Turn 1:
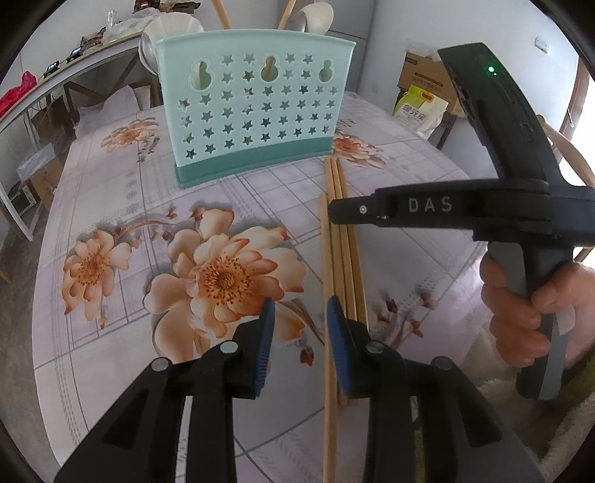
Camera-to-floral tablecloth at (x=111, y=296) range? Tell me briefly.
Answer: Roughly 12.2cm from the viewpoint.
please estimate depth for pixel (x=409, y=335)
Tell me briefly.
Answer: 13.0cm or so.
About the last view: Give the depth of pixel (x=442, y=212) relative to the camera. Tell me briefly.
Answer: Looks like 7.7cm.
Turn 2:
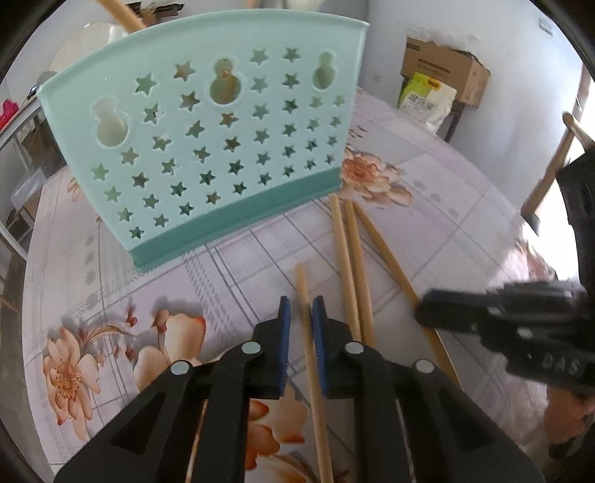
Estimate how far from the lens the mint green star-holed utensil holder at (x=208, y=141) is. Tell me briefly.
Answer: Roughly 10.7cm.
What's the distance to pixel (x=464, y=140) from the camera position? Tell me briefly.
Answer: 106.5cm or so.
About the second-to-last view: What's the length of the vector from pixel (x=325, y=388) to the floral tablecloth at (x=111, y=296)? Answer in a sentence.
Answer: I'd say 15.6cm.
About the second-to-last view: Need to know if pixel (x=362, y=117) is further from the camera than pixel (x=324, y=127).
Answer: Yes.
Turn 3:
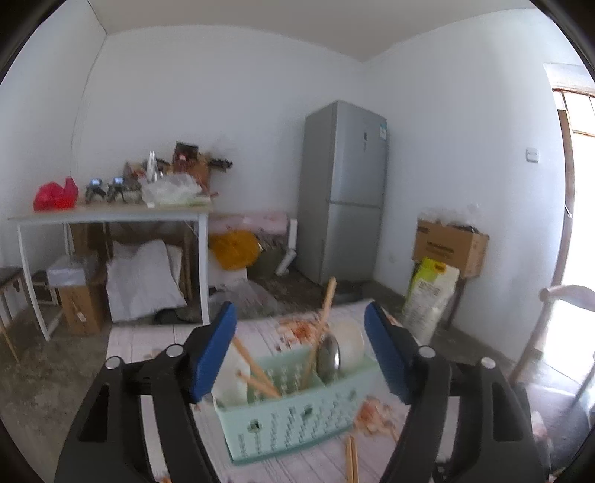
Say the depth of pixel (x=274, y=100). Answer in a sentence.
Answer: Pixel (x=274, y=100) sits about 192.6cm away.
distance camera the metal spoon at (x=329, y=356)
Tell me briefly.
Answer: Estimated at 23.2cm.
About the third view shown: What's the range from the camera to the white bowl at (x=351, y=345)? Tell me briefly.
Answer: 22.6cm.
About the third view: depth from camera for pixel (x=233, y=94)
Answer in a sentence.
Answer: I'd estimate 175.8cm.
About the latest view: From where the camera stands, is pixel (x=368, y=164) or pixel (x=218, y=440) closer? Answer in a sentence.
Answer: Pixel (x=218, y=440) is the nearer one.
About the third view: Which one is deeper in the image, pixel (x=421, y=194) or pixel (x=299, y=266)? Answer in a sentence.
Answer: Pixel (x=299, y=266) is deeper.
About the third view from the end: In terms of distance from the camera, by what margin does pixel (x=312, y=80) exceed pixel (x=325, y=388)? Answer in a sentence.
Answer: Pixel (x=312, y=80) is 6.8cm farther back.
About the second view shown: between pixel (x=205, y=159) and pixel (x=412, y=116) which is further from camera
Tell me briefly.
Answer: Pixel (x=412, y=116), by depth.
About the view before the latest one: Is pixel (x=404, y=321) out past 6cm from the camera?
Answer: Yes.
